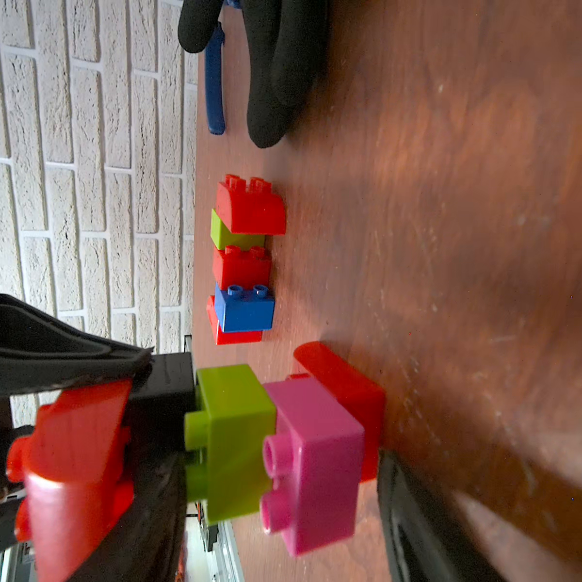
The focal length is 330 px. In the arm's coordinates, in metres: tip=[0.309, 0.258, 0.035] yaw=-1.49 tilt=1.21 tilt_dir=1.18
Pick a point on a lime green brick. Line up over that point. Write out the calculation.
Lime green brick: at (235, 443)
Spot straight below the gripper: (288, 472)
Gap right in the picture: about -0.003 m
Gap up in the picture: about 0.009 m
Picture right, in the arm's axes = (cos(yaw), sin(yaw)) = (cos(-1.49), sin(-1.49)) = (0.081, -0.997)
Picture up, in the arm's axes = (-sin(yaw), cos(yaw)) = (0.997, 0.081)
Move = gap right * picture right + gap up * picture up = -0.003 * (0.081, -0.997) + 0.009 * (0.997, 0.081) = (0.009, 0.004) m
Target = tip + move = (0.309, 0.258) + (0.009, 0.004) = (0.318, 0.262) m
Length of the move = sqrt(0.009^2 + 0.004^2) = 0.010 m
Already lined up (within 0.02 m)? 0.010 < 0.02, so yes
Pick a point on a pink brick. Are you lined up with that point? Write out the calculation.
Pink brick: at (315, 463)
Spot straight below the gripper: (288, 472)
Gap right in the picture: about 0.014 m
Gap up in the picture: about 0.010 m
Picture right, in the arm's axes = (cos(yaw), sin(yaw)) = (cos(-1.49), sin(-1.49)) = (0.081, -0.997)
Picture up, in the arm's axes = (-sin(yaw), cos(yaw)) = (0.997, 0.081)
Move = gap right * picture right + gap up * picture up = 0.014 * (0.081, -0.997) + 0.010 * (0.997, 0.081) = (0.011, -0.013) m
Target = tip + move = (0.309, 0.258) + (0.011, -0.013) = (0.320, 0.245) m
Length of the move = sqrt(0.011^2 + (-0.013)^2) = 0.017 m
Lined up (within 0.02 m)? 0.017 < 0.02, so yes
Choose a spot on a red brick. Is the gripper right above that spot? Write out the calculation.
Red brick: at (345, 388)
Spot straight below the gripper: (288, 472)
Gap right in the picture: about -0.007 m (measured parallel to the ground, though from here the point appears right of the landing spot)
Gap up in the picture: about 0.019 m
Picture right, in the arm's axes = (cos(yaw), sin(yaw)) = (cos(-1.49), sin(-1.49)) = (0.081, -0.997)
Picture up, in the arm's axes = (-sin(yaw), cos(yaw)) = (0.997, 0.081)
Move = gap right * picture right + gap up * picture up = -0.007 * (0.081, -0.997) + 0.019 * (0.997, 0.081) = (0.018, 0.009) m
Target = tip + move = (0.309, 0.258) + (0.018, 0.009) = (0.327, 0.267) m
Length of the move = sqrt(0.018^2 + 0.009^2) = 0.02012 m
Lined up (within 0.02 m)? 0.02012 >= 0.02, so no
